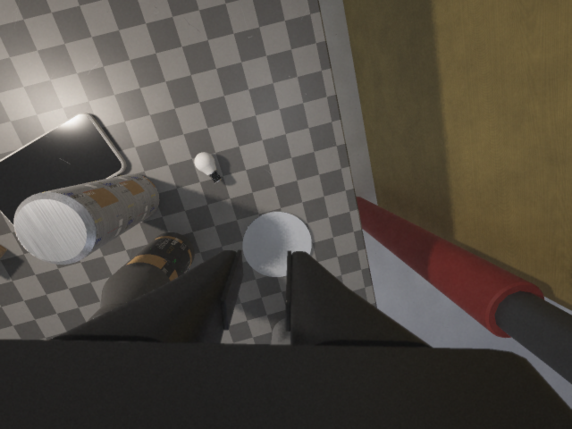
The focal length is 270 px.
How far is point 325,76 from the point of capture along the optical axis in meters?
0.303

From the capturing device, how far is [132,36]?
27.7cm

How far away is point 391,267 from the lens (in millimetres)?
1098

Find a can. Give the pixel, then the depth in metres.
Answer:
(83,216), 0.187 metres

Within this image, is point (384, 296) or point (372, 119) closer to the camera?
point (372, 119)

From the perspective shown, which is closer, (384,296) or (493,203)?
(493,203)

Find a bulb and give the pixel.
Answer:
(207, 165)

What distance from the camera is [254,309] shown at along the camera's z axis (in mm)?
366

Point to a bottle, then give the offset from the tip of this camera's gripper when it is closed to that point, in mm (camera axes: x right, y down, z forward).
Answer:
(147, 271), offset (-110, 30, 126)

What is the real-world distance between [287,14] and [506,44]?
0.323m

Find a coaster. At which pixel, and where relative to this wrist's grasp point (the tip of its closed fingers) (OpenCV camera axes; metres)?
[274, 241], offset (-0.006, 0.015, 0.233)

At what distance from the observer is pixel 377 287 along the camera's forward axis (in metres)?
1.114

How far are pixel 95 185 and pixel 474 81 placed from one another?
55.7cm

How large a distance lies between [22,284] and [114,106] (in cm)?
24.4

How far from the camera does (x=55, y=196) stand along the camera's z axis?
18.3 centimetres

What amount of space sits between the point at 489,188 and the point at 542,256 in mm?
133

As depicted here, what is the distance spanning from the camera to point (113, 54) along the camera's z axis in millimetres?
279

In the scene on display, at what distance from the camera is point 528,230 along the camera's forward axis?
0.424m

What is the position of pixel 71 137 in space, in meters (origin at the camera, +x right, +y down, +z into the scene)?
(-0.227, -0.082, 0.287)

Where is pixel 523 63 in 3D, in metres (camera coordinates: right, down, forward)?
(0.319, -0.203, 0.365)

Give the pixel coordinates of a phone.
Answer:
(58,162)
